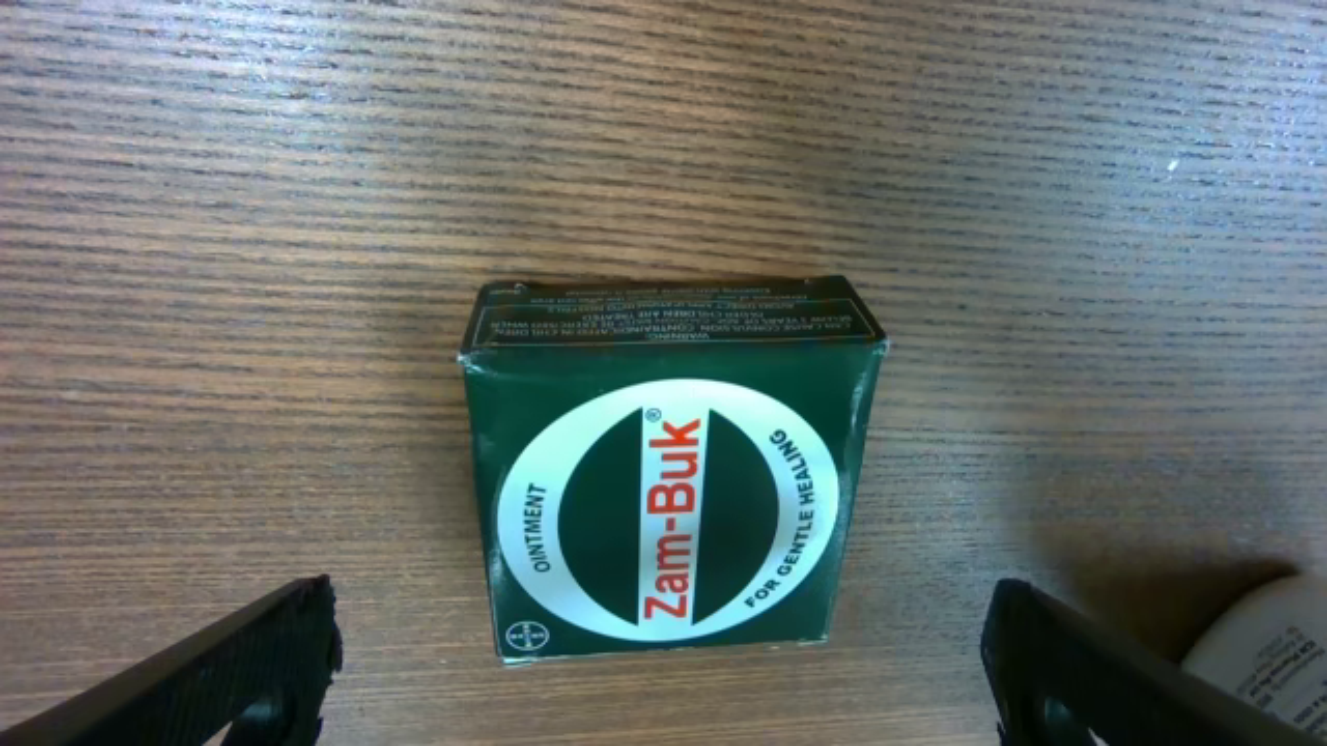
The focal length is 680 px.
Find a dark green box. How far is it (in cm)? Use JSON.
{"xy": [670, 396], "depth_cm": 9.9}
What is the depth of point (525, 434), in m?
0.10
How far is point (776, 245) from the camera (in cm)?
12.0
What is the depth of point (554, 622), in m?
0.12
